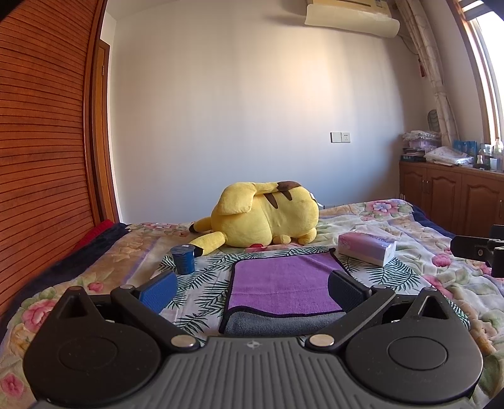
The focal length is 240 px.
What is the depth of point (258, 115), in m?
1.615
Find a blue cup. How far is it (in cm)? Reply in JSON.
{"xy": [183, 258], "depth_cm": 55.5}
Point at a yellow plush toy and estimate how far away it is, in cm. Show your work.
Location: (268, 214)
Edges: (251, 182), (257, 244)
Size in pixels = √((257 − 251)² + (244 − 182)²) = 62 px
True size ≈ 21.0 cm
Distance = focal length × true size / size in pixels = 240 × 21.0 / 62 = 81.3 cm
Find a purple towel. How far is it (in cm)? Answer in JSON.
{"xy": [283, 285], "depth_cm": 48.9}
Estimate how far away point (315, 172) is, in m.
1.729
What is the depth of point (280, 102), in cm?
158.9
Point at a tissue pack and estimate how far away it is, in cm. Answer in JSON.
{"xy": [367, 247], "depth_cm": 54.8}
